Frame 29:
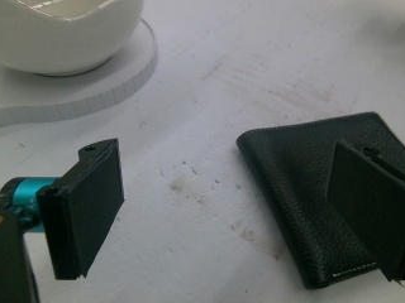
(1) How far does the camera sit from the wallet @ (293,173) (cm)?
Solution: The depth is 17cm.
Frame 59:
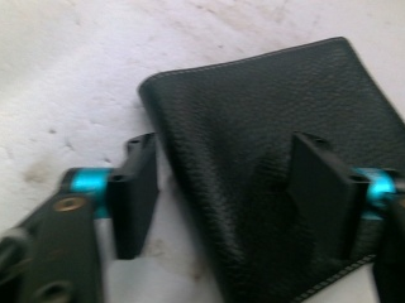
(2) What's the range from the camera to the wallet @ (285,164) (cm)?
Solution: Approximately 10cm.
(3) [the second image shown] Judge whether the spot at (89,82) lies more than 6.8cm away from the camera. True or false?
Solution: true
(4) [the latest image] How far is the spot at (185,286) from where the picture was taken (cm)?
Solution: The camera is 10cm from the spot at (185,286).
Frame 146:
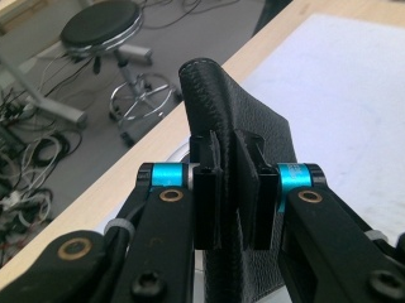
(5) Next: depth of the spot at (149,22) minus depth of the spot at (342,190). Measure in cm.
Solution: Approximately 169cm.
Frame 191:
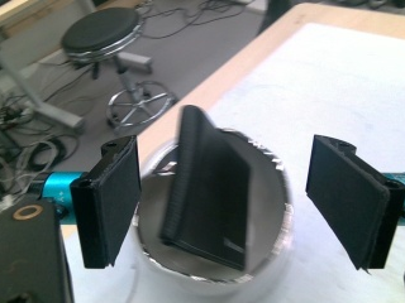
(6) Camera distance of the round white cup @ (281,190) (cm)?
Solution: Roughly 23cm from the viewpoint.
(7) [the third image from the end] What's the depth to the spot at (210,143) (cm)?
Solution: The camera is 10cm from the spot at (210,143).
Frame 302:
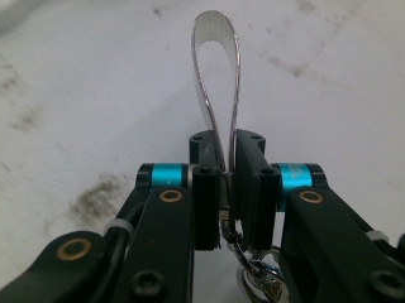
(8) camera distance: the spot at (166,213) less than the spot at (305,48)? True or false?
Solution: true
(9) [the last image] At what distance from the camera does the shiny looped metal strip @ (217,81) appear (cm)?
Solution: Close to 18cm.
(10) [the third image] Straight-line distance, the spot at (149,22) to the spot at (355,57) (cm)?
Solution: Just about 187cm.
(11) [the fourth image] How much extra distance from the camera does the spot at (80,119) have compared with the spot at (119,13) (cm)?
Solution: Estimated 39cm.
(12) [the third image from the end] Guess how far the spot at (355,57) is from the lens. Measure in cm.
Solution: The camera is 43cm from the spot at (355,57).
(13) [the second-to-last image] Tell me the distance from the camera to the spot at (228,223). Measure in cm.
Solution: The spot at (228,223) sits about 22cm away.
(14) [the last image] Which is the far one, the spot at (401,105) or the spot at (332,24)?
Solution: The spot at (332,24) sits farther back.
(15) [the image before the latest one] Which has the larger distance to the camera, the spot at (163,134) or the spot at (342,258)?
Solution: The spot at (163,134) is the more distant one.
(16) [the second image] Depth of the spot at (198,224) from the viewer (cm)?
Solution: Roughly 10cm from the viewpoint.
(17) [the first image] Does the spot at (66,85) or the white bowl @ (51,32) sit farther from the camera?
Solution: The spot at (66,85) sits farther back.
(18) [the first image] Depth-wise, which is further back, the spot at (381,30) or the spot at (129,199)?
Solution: The spot at (381,30) is more distant.
